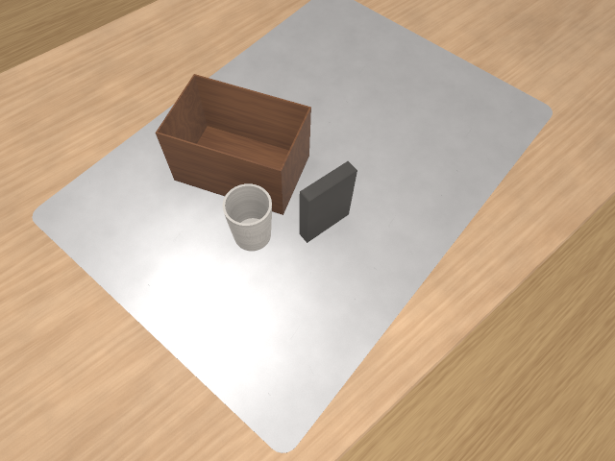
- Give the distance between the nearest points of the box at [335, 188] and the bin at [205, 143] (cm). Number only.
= 2.9
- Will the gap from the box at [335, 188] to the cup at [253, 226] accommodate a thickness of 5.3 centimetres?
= no
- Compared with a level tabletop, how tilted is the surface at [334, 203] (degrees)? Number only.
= 90
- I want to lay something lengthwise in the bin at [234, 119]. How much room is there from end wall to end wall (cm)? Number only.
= 12.7
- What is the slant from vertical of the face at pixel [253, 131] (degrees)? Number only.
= 0
